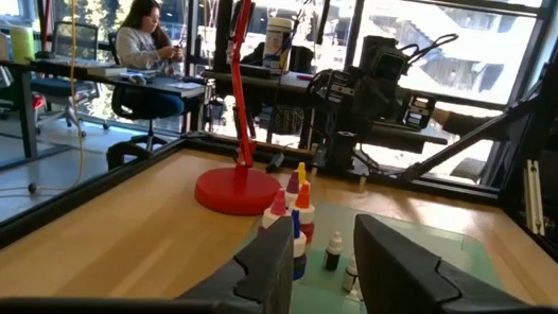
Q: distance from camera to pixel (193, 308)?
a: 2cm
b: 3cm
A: b
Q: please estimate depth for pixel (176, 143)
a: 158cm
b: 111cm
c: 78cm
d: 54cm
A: c
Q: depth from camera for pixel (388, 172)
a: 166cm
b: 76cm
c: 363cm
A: b
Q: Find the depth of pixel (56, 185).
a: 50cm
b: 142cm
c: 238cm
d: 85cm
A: c
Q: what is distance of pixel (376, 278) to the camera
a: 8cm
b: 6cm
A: a
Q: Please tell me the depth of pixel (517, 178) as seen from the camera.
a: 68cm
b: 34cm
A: a
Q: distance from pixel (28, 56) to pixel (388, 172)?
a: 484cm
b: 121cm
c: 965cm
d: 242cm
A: d
